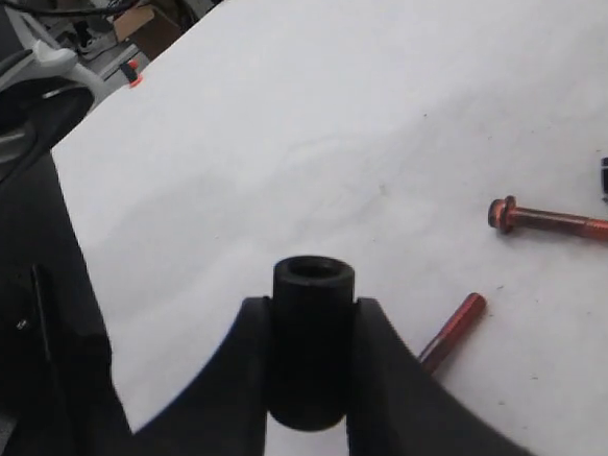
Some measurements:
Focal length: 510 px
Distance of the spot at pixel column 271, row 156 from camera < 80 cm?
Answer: Yes.
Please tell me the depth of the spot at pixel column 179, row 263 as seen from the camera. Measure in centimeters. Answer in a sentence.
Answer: Along the camera's viewing axis, the spot at pixel column 179, row 263 is 38 cm out.
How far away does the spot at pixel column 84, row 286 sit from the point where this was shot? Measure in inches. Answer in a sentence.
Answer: Seen from the camera, the spot at pixel column 84, row 286 lies at a depth of 17 in.
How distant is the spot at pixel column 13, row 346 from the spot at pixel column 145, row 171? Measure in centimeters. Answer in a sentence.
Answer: distance from the spot at pixel column 145, row 171 to the spot at pixel column 13, row 346 is roughly 18 cm
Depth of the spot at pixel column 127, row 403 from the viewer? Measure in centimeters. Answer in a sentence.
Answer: From where the picture was taken, the spot at pixel column 127, row 403 is about 33 cm away.
